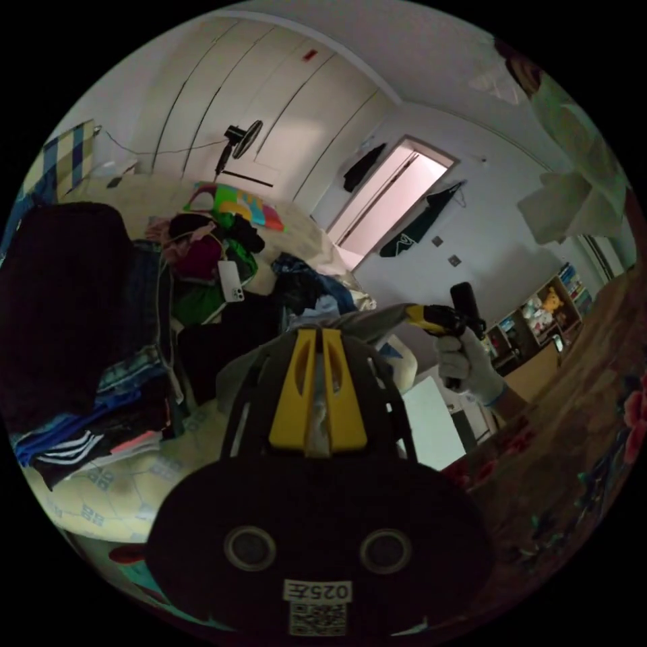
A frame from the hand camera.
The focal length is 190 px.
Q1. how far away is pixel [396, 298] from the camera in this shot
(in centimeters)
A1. Approximately 211.3 centimeters

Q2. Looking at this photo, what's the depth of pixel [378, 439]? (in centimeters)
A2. Approximately 6.1 centimeters

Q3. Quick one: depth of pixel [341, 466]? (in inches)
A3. Approximately 1.9 inches

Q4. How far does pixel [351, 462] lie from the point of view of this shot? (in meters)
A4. Approximately 0.050 meters

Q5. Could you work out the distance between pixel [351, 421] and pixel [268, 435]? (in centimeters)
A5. Approximately 3.2 centimeters

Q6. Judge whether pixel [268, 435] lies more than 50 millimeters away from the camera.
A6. Yes

